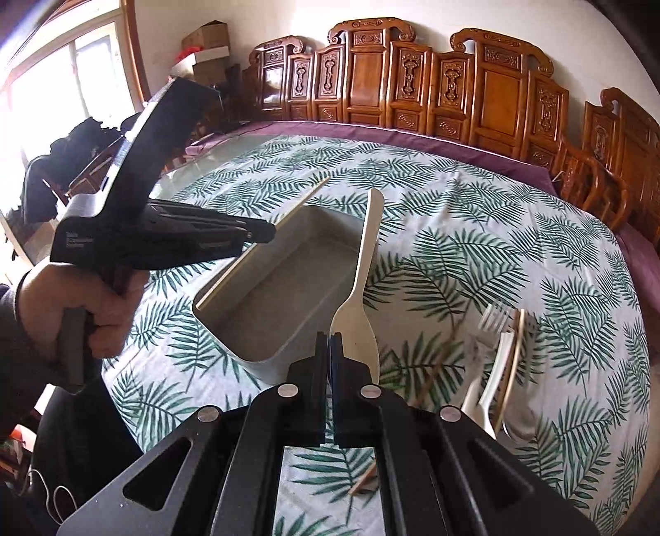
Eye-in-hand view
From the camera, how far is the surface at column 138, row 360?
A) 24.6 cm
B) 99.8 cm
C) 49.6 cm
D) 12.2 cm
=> A
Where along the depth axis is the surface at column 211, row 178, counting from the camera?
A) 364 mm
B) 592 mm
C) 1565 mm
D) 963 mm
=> B
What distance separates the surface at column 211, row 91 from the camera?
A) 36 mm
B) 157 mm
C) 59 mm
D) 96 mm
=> D
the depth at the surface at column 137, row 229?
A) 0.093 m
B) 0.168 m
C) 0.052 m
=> A
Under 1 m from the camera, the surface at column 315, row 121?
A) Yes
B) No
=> B
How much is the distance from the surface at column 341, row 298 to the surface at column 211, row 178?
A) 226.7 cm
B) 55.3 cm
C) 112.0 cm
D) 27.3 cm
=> B
